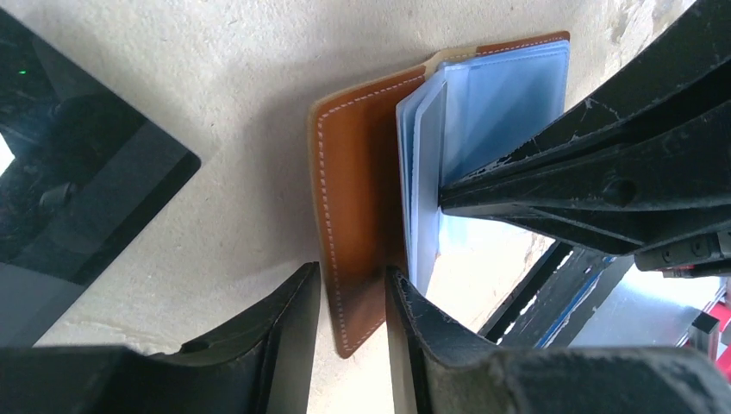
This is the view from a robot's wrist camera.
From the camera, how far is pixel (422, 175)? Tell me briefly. Relative to the camera, pixel (422, 175) sits at a depth of 13.4 cm.
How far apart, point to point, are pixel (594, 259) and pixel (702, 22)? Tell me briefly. Taking depth into account, pixel (594, 259) and pixel (702, 22) are 25.9 cm apart.
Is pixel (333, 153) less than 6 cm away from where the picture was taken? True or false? false
